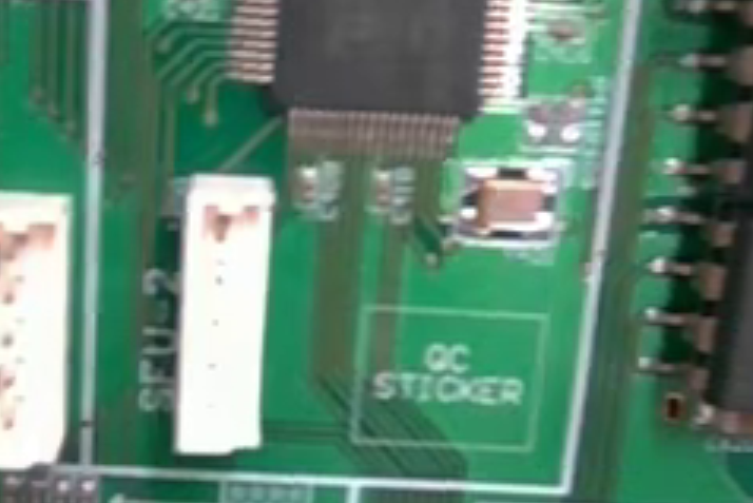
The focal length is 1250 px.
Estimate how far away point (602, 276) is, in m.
0.061
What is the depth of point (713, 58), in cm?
5.8
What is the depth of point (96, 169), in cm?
5.9
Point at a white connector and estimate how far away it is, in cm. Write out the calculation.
Location: (226, 254)
Opposite edges: (215, 452), (230, 177)
Size in pixels = √((230 - 215)² + (452 - 177)²) = 275 px
True size ≈ 1.3 cm
Depth = focal length × true size / size in pixels = 1250 × 1.3 / 275 = 5.9 cm
